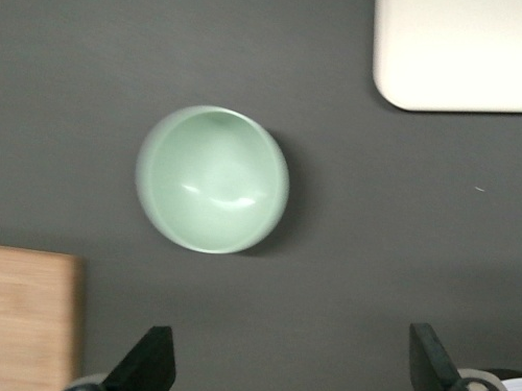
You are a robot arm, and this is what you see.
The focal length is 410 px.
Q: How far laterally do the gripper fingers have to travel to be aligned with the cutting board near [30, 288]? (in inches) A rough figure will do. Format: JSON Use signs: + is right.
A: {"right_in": -12}
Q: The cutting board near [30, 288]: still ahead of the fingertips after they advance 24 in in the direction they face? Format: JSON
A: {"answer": false}
